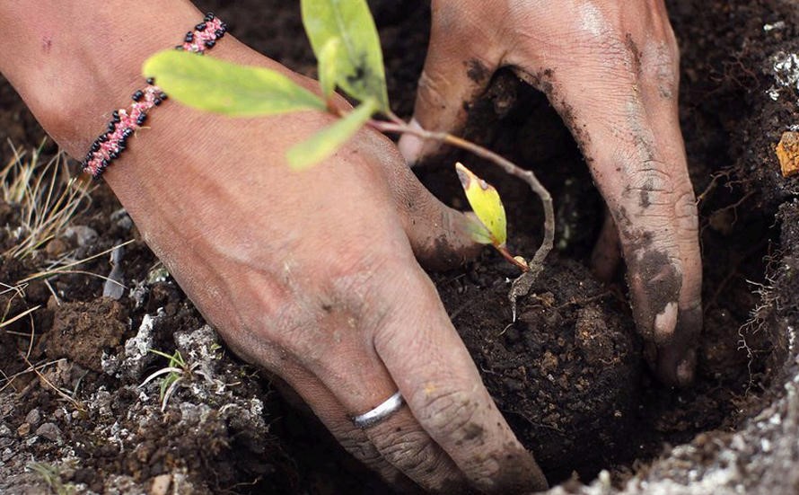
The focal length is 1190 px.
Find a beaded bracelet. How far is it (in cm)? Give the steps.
Location: (144, 102)
Opposite edges: (85, 171), (216, 18)
Size in the image = √((216 - 85)² + (171 - 18)²) = 201 px
Physical size ≈ 6.9 cm
Depth = focal length × physical size / size in the image = 1190 × 6.9 / 201 = 40.9 cm
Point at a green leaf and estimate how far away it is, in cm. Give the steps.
Location: (228, 85)
Opposite edges: (142, 67), (325, 107)
Size in the image = √((325 - 142)² + (107 - 67)²) = 187 px
Physical size ≈ 5.1 cm
Depth = focal length × physical size / size in the image = 1190 × 5.1 / 187 = 32.5 cm
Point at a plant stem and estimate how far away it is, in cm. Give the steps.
Location: (500, 163)
Opposite edges: (389, 115), (554, 230)
Size in the image = √((554 - 389)² + (230 - 115)²) = 201 px
Physical size ≈ 5.9 cm
Depth = focal length × physical size / size in the image = 1190 × 5.9 / 201 = 34.9 cm
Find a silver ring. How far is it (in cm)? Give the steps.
Location: (380, 411)
Opposite edges: (355, 425), (404, 399)
Size in the image = √((404 - 355)² + (425 - 399)²) = 55 px
Physical size ≈ 1.8 cm
Depth = focal length × physical size / size in the image = 1190 × 1.8 / 55 = 38.9 cm
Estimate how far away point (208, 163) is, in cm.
39.7
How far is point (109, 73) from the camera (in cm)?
40.7
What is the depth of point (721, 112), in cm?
49.5
